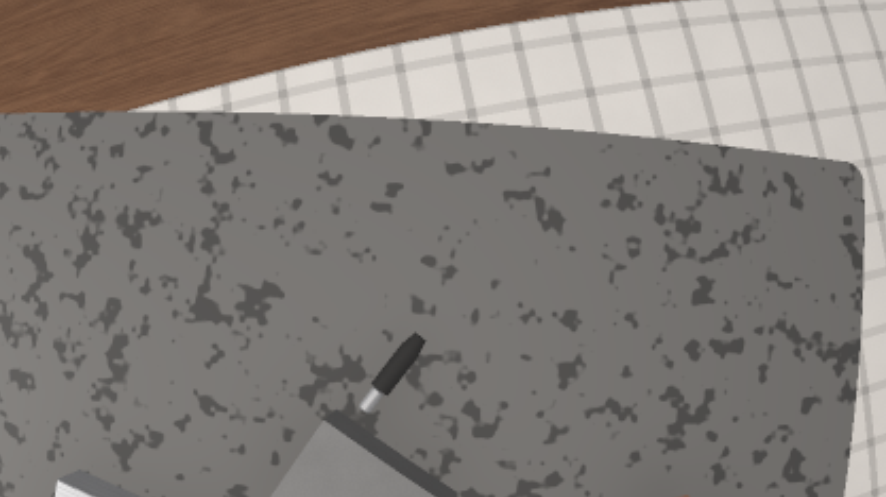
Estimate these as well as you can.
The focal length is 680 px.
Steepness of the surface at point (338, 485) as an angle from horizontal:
0°
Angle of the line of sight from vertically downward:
5°
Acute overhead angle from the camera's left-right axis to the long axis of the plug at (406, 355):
52°
